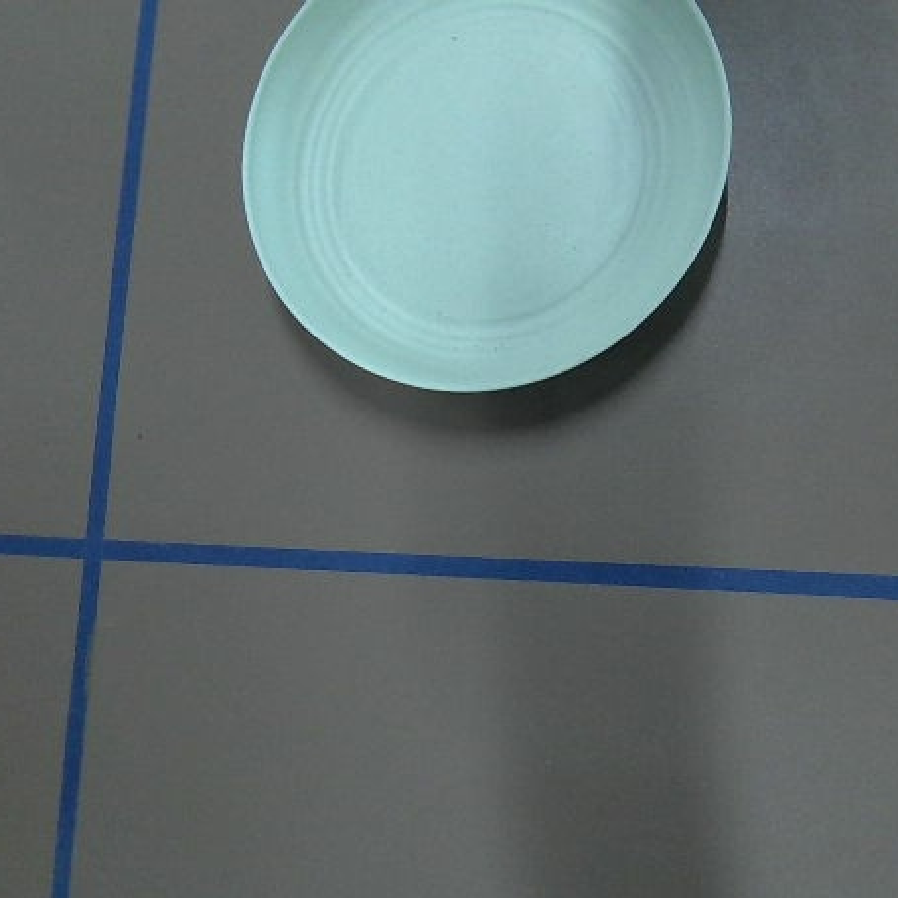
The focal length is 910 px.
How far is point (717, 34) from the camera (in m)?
0.430
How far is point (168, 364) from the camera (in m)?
0.466
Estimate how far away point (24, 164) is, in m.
0.492
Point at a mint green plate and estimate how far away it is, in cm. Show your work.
Position in the image: (486, 178)
Opposite edges: (245, 195), (721, 195)
Apparent span = 721 - 245 = 476 px
True span ≈ 22.4 cm
Depth = focal length * true span / apparent span = 910 * 22.4 / 476 = 42.8 cm
